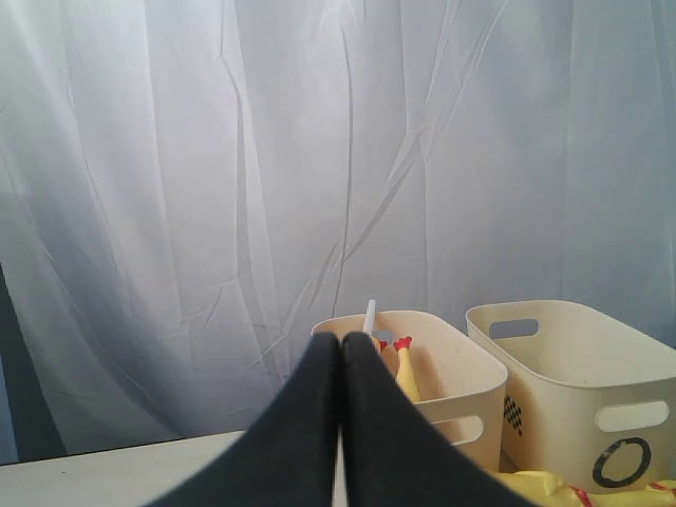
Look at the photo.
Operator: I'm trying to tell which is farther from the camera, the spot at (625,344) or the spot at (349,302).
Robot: spot at (349,302)
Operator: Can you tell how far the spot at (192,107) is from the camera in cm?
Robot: 75.2
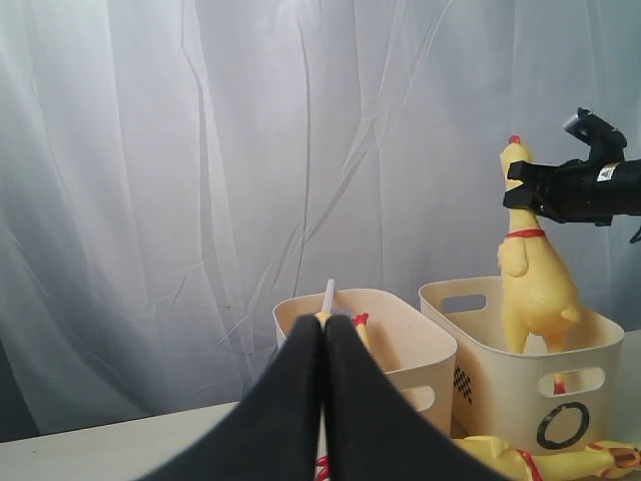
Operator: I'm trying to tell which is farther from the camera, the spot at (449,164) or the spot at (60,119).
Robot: spot at (449,164)
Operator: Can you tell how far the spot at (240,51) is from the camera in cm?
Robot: 74.7
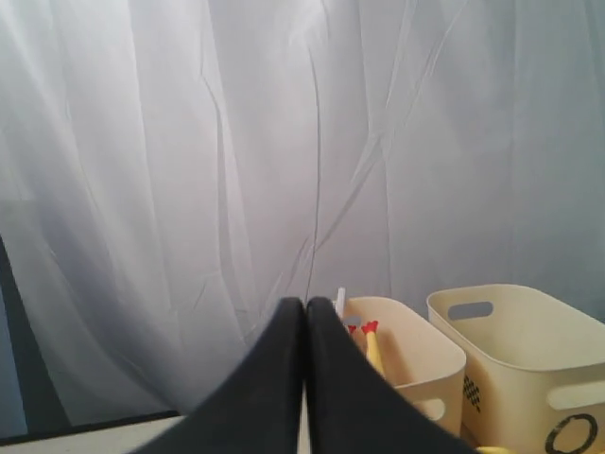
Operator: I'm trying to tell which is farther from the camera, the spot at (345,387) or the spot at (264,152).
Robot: spot at (264,152)
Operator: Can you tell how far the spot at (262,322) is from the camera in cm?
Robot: 85.0
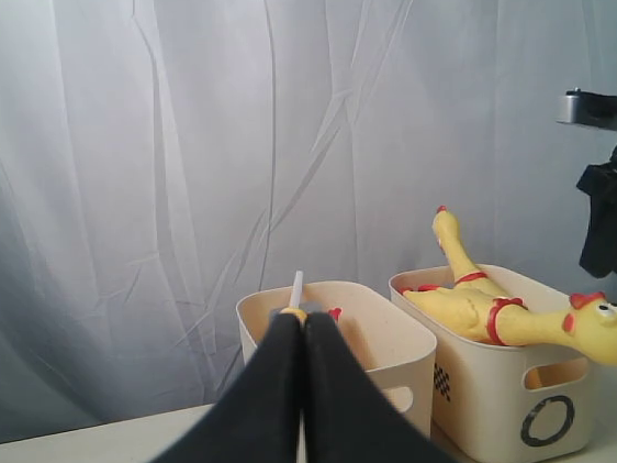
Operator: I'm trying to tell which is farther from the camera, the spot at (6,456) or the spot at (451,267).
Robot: spot at (451,267)
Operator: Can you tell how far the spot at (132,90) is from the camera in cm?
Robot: 73.5
